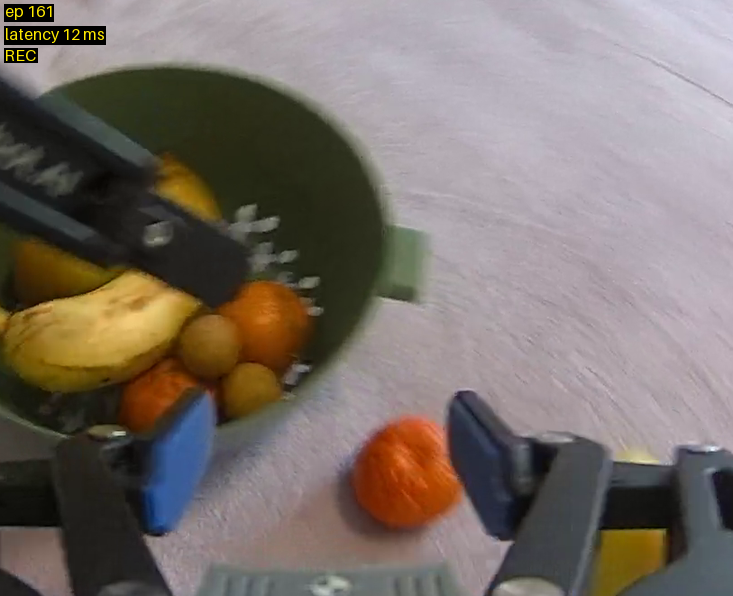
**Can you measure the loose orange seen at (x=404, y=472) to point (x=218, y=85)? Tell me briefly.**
Close to 191 millimeters.

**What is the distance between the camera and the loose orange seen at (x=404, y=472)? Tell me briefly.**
254 millimeters or so.

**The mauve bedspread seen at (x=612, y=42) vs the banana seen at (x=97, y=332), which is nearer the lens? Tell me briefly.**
Pretty sure it's the banana.

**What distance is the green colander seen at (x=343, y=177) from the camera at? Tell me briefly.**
About 282 millimeters from the camera.

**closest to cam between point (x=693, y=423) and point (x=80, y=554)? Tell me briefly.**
Point (x=80, y=554), I think.

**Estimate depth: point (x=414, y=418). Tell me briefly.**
Its depth is about 282 millimeters.

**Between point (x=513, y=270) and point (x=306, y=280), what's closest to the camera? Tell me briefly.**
Point (x=306, y=280) is in front.

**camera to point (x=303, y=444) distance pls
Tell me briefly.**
Roughly 286 millimeters from the viewpoint.

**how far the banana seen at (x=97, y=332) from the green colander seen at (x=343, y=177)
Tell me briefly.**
Best guess: 119 millimeters.

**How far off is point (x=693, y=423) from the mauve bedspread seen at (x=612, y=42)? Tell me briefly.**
374 millimeters

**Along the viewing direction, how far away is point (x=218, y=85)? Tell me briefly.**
299 millimeters or so.

